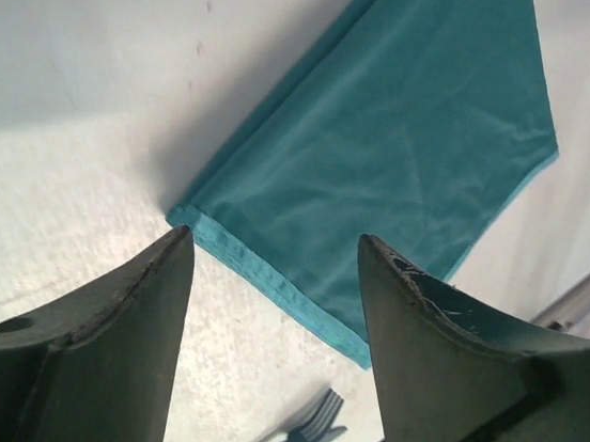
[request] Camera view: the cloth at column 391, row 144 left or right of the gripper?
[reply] Right.
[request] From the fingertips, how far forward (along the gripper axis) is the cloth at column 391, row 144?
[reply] 10.6 centimetres.
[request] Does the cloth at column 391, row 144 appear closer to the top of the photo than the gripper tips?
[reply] Yes.
